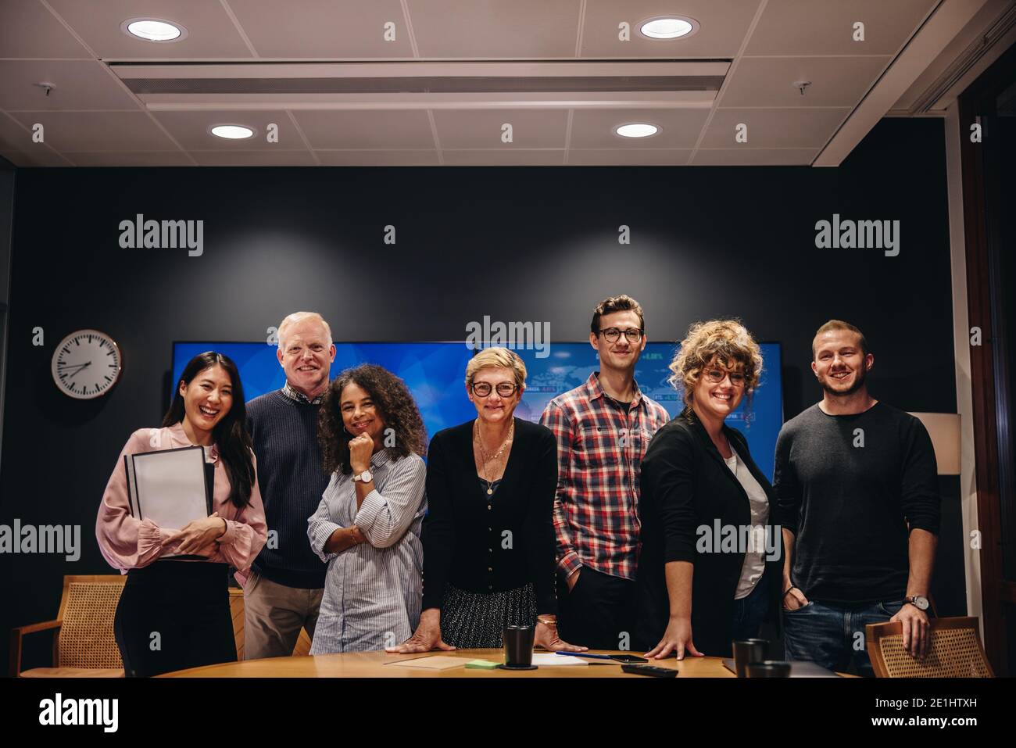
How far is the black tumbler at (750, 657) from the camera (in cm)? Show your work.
Edges: (747, 639), (747, 676)
Actual span ≈ 7.8 cm
Span in the image = 676 − 639 = 37 px
Focal length ≈ 890 px
Depth = focal length × actual span / span in the image = 890 × 7.8 / 37 = 187.6 cm
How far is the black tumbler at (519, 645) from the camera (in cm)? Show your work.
Edges: (519, 625), (519, 670)
Actual span ≈ 10.3 cm
Span in the image = 670 − 625 = 45 px
Depth = focal length × actual span / span in the image = 890 × 10.3 / 45 = 203.7 cm
